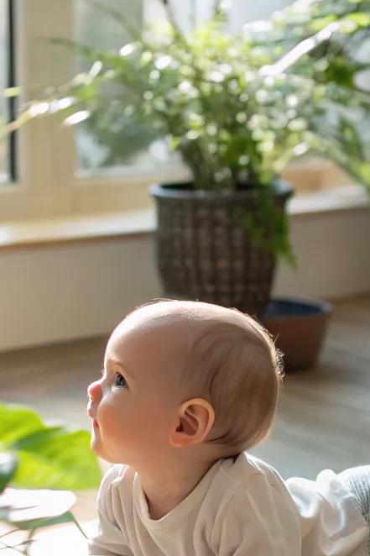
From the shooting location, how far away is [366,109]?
3190mm

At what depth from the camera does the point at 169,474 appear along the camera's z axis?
1.56 meters

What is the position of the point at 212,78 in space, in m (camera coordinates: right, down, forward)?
(0.06, -0.41, 2.95)

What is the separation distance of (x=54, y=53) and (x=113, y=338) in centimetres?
187

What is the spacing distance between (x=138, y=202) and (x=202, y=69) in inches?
28.9

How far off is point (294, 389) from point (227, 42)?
0.76 meters

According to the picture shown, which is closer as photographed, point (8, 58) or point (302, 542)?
point (302, 542)

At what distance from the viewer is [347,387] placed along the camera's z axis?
9.22 feet

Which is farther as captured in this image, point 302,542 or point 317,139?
point 317,139

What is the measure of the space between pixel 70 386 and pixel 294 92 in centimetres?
80

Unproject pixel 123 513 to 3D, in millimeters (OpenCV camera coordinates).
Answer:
(-71, 273, 1634)

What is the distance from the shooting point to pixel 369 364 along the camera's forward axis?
3.02 metres

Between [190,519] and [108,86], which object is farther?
[108,86]

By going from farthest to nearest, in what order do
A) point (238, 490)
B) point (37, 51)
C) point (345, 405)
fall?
point (37, 51) → point (345, 405) → point (238, 490)

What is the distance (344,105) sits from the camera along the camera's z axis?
3.09 meters

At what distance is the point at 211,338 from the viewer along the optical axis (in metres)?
1.52

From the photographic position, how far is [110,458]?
1567 mm

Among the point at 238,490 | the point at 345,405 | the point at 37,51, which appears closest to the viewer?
the point at 238,490

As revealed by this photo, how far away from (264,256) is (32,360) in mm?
540

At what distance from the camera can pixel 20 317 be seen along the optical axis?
10.2 ft

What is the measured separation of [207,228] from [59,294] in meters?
0.43

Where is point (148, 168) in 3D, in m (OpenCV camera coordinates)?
(-0.10, -0.28, 3.68)

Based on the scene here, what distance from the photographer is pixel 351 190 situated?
3.99m
